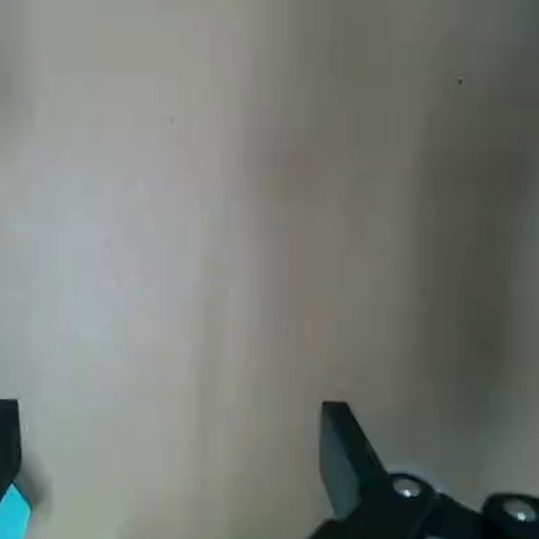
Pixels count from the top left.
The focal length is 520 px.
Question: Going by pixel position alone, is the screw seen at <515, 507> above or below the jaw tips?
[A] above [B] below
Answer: [B]

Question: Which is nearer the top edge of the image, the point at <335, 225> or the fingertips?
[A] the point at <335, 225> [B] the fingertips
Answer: [A]

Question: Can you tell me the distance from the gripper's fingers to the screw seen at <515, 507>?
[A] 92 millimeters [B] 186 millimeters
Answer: [A]

